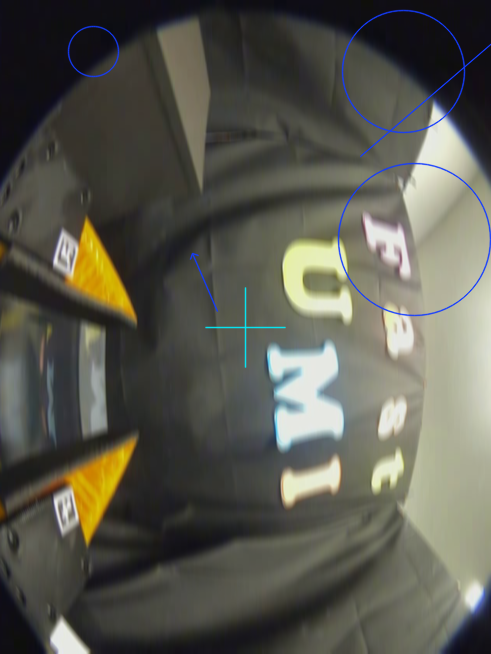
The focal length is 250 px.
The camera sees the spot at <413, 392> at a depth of 92.5 centimeters.
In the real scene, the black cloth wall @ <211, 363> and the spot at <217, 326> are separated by 12.4 centimeters, point to point.
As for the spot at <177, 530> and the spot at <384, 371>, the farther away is the spot at <384, 371>.
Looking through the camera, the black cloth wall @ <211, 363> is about 80.6 centimeters away.
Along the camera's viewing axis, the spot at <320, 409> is 83.8 centimeters out.
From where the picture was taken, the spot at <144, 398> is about 75.2 centimeters away.
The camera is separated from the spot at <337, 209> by 93.6 centimeters.
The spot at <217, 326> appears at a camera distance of 83.1 centimeters.
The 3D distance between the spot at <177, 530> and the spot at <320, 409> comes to 77.8 centimeters.
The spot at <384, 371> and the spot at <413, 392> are 27.0 centimeters apart.
